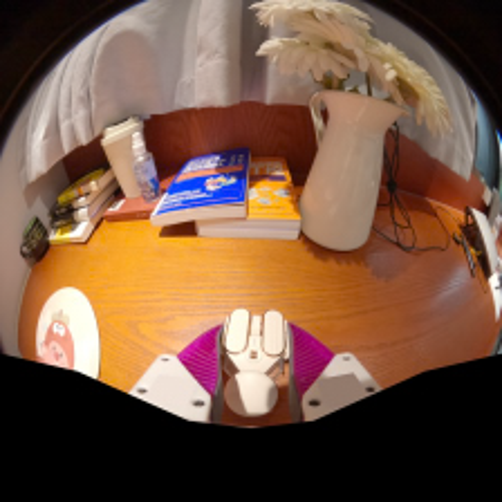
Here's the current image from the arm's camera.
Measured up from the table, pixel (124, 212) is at 2.1 centimetres.
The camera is 20.7 centimetres above the table.
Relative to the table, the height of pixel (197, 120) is 13.9 centimetres.
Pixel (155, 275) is 0.0 centimetres above the table.
